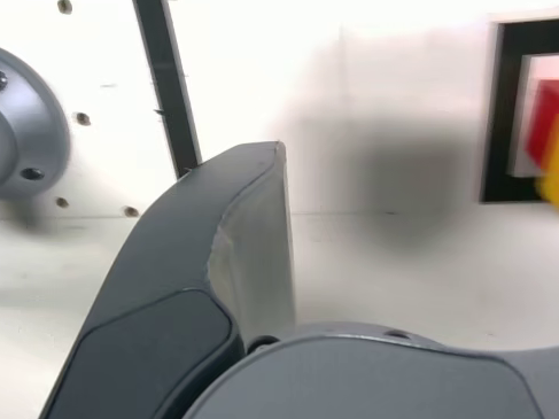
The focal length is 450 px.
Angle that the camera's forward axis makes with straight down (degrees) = 32
